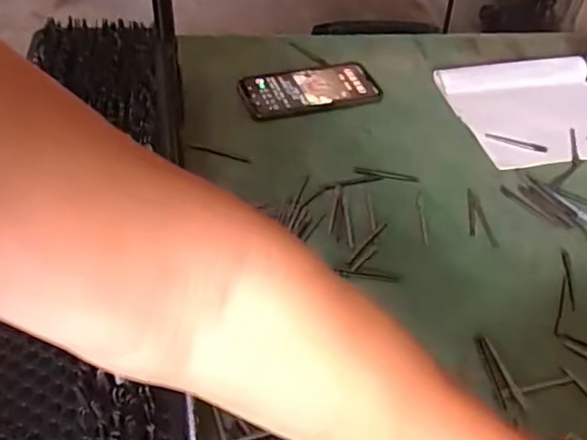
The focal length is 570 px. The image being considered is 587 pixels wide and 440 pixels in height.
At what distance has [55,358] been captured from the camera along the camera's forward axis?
1.121 feet

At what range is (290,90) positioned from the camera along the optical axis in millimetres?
670

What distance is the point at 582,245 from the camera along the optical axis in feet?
1.770

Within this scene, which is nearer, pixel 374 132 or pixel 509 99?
pixel 374 132

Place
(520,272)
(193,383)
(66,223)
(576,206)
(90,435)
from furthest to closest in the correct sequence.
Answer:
(576,206), (520,272), (90,435), (193,383), (66,223)

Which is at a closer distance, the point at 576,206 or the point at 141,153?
the point at 141,153

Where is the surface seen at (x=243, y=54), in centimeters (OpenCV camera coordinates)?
(-6.0, -20.0, 68.3)

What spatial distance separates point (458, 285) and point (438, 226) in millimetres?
70

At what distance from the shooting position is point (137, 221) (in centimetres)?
19.2

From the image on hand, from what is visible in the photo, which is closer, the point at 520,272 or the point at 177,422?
the point at 177,422

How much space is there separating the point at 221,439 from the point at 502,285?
0.908 feet

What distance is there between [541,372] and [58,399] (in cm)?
34.7

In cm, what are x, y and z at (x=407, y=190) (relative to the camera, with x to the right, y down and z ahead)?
(11.5, -3.0, 57.7)

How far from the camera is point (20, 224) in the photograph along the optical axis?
167 millimetres

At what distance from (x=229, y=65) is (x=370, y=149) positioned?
0.662 feet

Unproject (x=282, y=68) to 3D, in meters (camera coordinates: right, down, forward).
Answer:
(-0.014, -0.185, 0.695)

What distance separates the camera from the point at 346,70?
27.64 inches

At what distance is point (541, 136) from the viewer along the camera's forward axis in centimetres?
64.5

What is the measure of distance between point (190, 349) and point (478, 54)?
671 mm

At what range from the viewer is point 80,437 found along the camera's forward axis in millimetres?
312

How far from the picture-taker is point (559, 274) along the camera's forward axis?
50.8 cm

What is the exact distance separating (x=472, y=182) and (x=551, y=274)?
128 mm

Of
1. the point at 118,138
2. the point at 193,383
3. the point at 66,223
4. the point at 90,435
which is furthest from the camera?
the point at 90,435
